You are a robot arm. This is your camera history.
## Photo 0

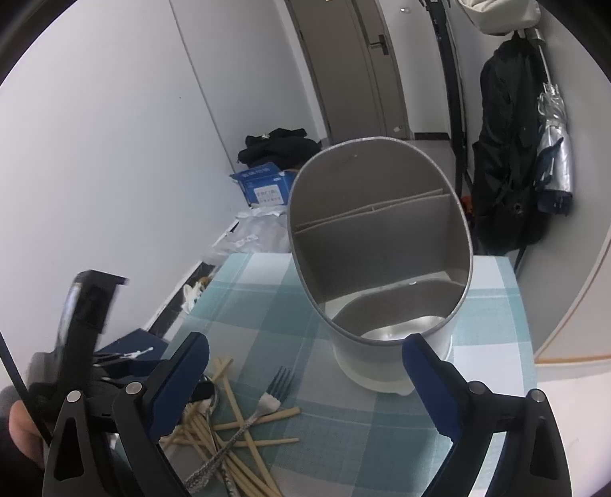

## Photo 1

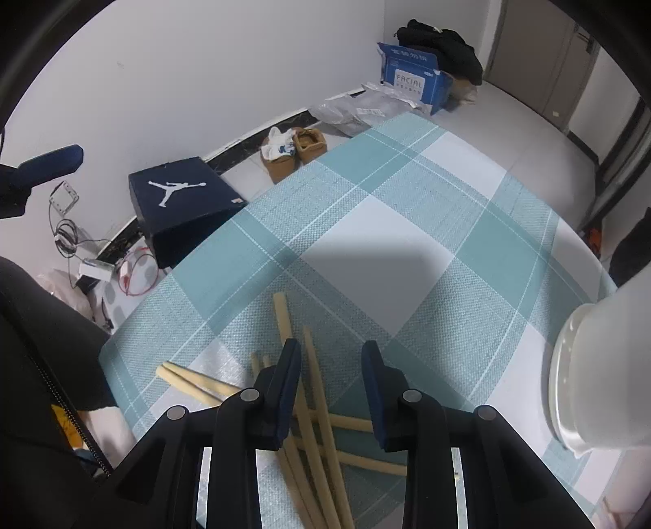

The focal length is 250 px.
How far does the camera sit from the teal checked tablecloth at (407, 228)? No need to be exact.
Its depth is about 16 centimetres.
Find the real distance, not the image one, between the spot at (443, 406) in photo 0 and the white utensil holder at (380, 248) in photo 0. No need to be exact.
That's roughly 11 centimetres.
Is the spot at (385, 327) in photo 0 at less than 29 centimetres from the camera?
Yes.
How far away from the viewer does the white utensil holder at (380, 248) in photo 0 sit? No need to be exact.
Approximately 16 centimetres.
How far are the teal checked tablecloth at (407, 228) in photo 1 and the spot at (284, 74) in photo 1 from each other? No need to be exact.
Straight line: 85 centimetres.
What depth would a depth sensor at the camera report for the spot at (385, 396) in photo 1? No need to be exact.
Around 8 centimetres.
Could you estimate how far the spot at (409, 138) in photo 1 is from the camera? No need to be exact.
Maybe 20 centimetres.
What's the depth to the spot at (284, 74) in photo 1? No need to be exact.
About 63 centimetres.
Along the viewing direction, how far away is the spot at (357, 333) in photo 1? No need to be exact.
13 centimetres, roughly.
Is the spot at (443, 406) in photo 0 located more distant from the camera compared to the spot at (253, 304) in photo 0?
No.
